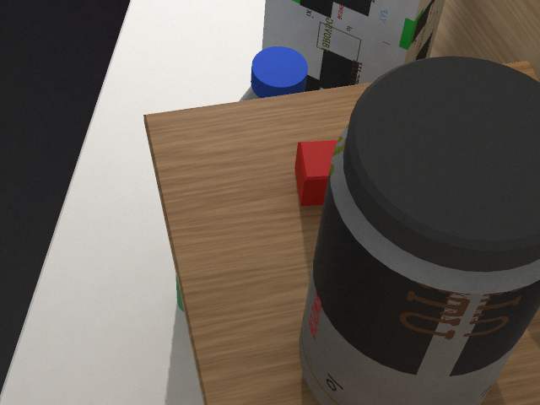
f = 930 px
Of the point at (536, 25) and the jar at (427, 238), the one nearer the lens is the jar at (427, 238).
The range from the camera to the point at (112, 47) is 195.9 centimetres.
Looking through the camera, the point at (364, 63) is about 55.7 centimetres away.
